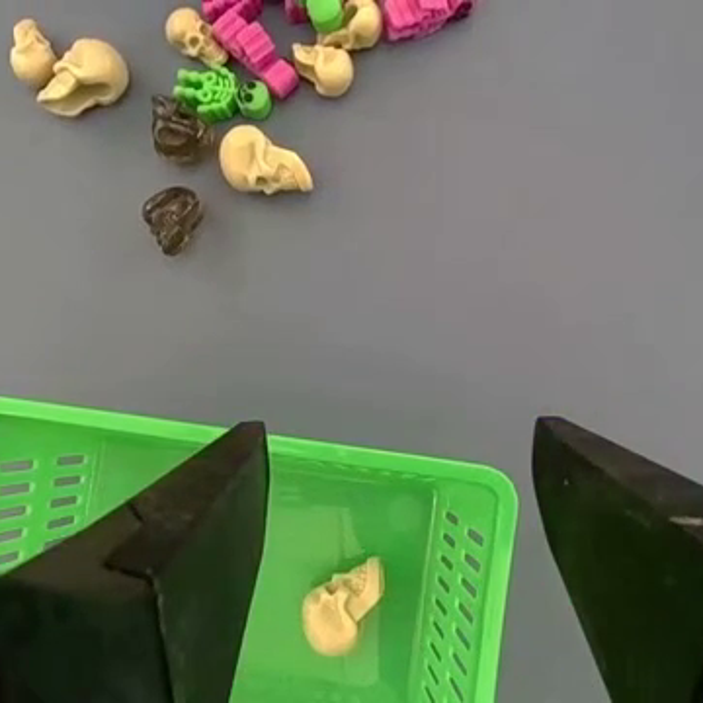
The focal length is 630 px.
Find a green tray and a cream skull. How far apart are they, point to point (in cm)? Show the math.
Green tray: pixel (51, 487), depth ≈ 20.7 cm
Cream skull: pixel (342, 606), depth ≈ 19.9 cm
Difference in the image plane ≈ 10.2 cm
Depth difference = 20.7 − 19.9 = 0.8 cm
Total distance = √(difference in the image plane² + depth difference²) = √(10.2² + 0.8²) = 10.2 cm
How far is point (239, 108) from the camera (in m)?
0.227
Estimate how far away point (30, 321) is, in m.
0.235
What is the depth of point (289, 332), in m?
0.226
